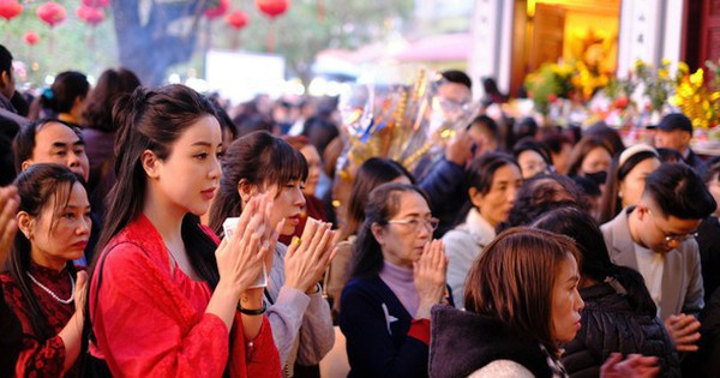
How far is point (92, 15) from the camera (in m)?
8.754
